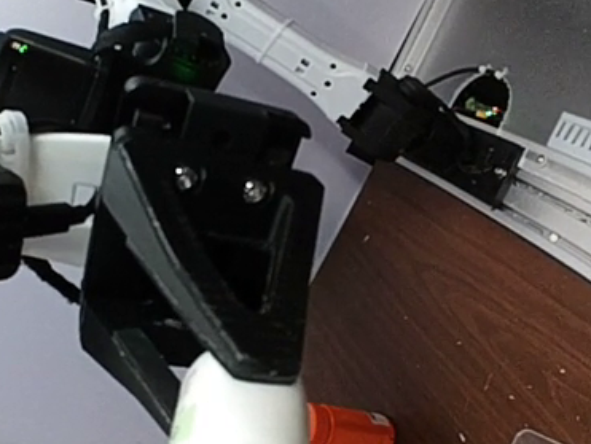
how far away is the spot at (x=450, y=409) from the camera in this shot That's 48cm.
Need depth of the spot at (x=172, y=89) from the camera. I'd say 16cm.
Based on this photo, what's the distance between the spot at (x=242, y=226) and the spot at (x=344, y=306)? Somewhere around 55cm.
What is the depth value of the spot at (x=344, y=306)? 69cm, roughly.
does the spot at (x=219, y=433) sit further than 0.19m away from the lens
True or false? false
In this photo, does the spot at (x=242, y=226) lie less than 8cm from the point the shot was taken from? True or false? false
